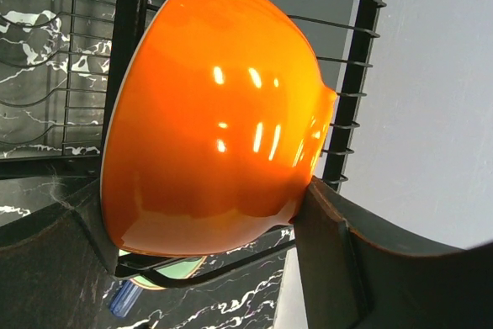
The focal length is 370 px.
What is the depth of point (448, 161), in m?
0.577
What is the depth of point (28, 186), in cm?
36.5
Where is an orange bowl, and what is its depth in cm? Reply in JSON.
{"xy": [215, 135], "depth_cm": 10.4}
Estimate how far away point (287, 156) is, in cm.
11.4
